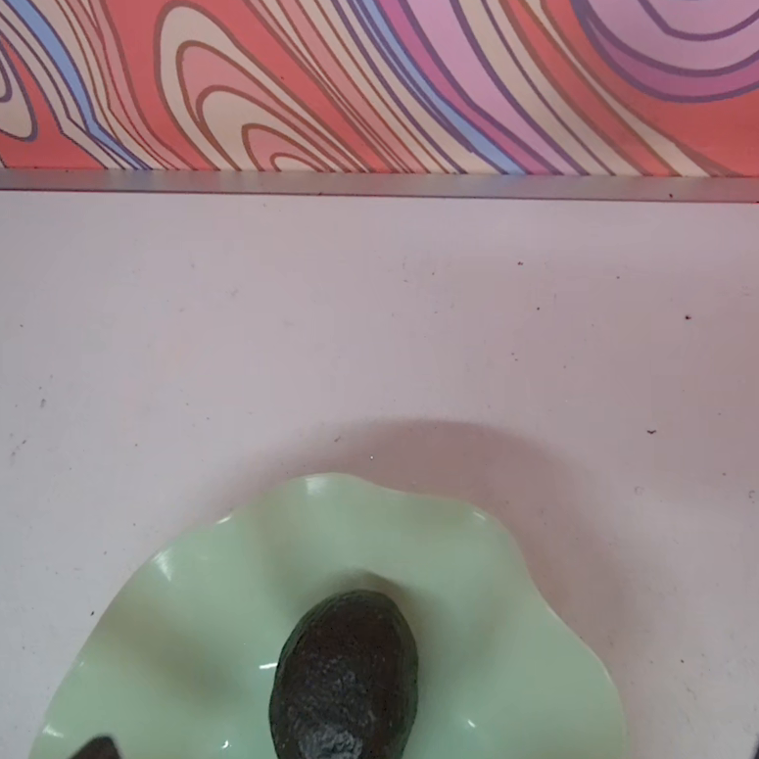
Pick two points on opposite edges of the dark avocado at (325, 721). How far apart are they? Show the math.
True size ≈ 5.5 cm
Edges: (269, 713), (409, 735)
Apparent size = √((409 - 269)² + (735 - 713)²) = 142 px
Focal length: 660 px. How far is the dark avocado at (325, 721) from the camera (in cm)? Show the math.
Distance = focal length · true size / apparent size = 660 · 5.5 / 142 = 25.6 cm
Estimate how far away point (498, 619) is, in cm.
26.0
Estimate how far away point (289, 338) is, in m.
0.402
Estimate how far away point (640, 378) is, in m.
0.353
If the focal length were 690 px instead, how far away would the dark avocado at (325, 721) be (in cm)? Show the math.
Distance = focal length · true size / apparent size = 690 · 5.5 / 142 = 26.7 cm
